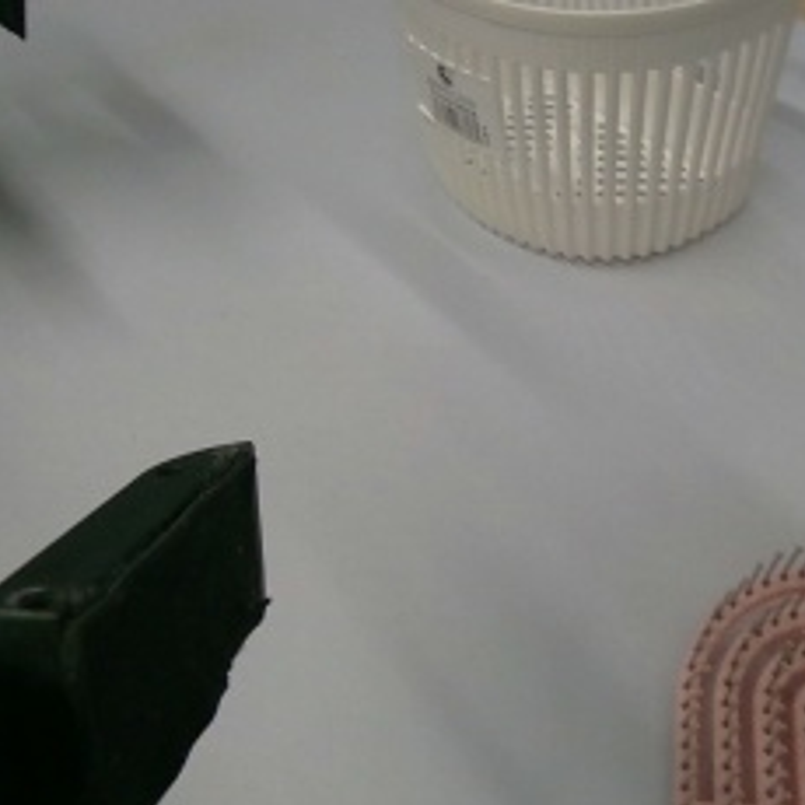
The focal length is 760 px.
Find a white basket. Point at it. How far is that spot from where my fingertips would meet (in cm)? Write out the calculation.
Where the fingertips would meet: at (573, 464), depth: about 11.2 cm
White basket: at (593, 99), depth: about 24.2 cm
Forward = object depth - fingertip depth = 24.2 - 11.2 = 13.0 cm
Right of the fingertips: about 1.7 cm
Down from the fingertips: about -10.8 cm
Distance = sqrt(forward^2 + right^2 + down^2) = sqrt(13.0^2 + 1.7^2 + (-10.8)^2) = 17.0 cm
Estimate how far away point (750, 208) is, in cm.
31.1
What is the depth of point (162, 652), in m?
0.07
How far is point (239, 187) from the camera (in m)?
0.35
